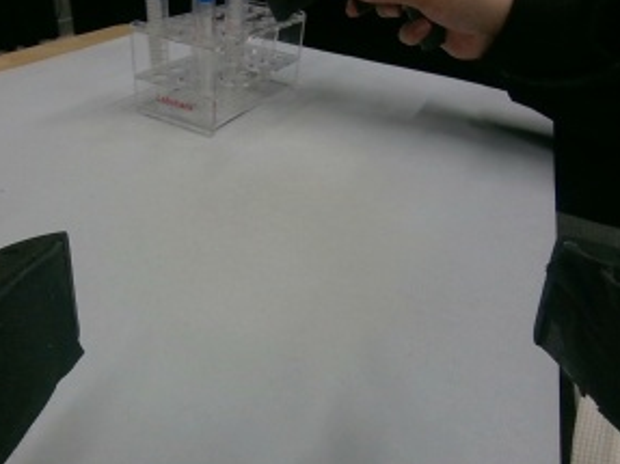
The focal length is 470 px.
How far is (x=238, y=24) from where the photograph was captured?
1.305 feet

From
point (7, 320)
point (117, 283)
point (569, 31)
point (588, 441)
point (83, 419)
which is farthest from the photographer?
point (569, 31)

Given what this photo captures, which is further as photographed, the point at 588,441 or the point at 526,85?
the point at 526,85

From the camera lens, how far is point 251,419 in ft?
0.589

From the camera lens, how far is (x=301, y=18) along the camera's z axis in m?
0.447

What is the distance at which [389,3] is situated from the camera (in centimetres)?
39.5

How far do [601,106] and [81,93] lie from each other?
0.438 meters

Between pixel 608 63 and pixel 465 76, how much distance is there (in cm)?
26.4

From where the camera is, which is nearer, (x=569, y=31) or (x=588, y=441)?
(x=588, y=441)

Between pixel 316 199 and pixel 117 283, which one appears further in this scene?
pixel 316 199

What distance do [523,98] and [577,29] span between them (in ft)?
0.206

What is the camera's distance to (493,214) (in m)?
0.333

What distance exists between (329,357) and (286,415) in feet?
0.120

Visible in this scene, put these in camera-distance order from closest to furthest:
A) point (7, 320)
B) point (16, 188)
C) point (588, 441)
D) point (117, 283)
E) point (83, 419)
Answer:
point (7, 320) < point (83, 419) < point (588, 441) < point (117, 283) < point (16, 188)

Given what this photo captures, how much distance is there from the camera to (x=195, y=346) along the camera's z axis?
203 mm

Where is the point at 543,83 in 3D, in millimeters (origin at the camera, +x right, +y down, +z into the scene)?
(185, -119, 395)

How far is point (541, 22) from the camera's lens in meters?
0.374

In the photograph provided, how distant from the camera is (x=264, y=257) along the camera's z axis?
26.0 centimetres

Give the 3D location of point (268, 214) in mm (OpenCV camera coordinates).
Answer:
(-27, -11, 295)

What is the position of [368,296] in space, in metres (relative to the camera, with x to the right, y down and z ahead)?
(0.029, 0.034, 0.247)

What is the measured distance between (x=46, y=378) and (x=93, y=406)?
0.374ft

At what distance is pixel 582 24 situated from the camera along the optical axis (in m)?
0.367

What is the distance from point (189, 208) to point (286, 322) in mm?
108
